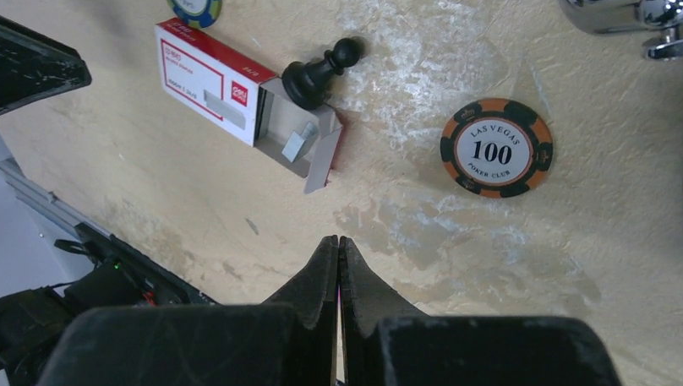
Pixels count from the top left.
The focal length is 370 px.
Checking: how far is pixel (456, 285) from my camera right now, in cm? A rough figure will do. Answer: 18 cm
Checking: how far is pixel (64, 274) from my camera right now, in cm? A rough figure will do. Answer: 68 cm
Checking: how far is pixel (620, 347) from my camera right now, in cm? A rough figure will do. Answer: 15 cm
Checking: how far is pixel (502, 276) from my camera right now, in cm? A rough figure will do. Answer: 17 cm
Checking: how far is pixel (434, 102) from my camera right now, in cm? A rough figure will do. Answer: 14 cm
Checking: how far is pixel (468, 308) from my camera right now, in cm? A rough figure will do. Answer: 19 cm
